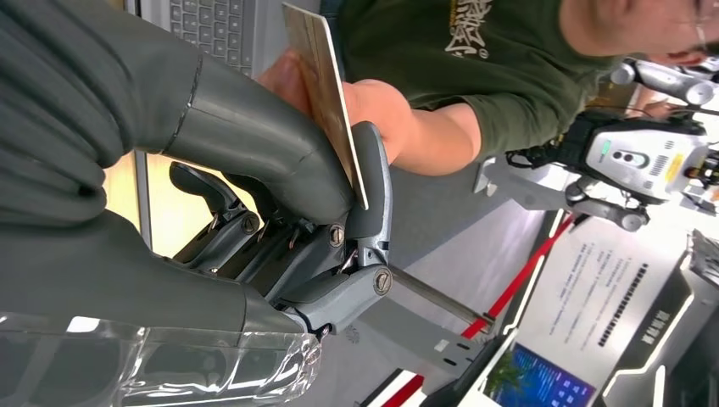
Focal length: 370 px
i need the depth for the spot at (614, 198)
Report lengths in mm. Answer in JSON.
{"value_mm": 2069}
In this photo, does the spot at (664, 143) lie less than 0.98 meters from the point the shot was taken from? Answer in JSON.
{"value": false}
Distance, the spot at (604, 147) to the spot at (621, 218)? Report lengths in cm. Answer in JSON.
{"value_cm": 48.3}
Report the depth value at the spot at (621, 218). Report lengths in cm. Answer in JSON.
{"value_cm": 203.2}
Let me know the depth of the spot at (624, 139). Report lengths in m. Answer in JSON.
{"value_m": 1.783}
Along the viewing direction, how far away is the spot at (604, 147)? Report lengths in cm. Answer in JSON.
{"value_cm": 182.8}
